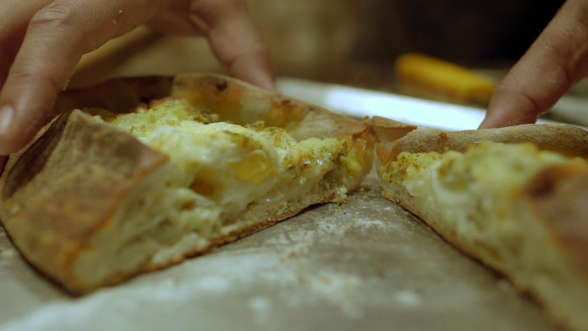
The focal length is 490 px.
Teleop here, how wide is the yellow blurred object so I can set the jaws? Roughly is fine.
about 4 cm
what depth is the yellow blurred object at
Roughly is fine.
about 48 cm
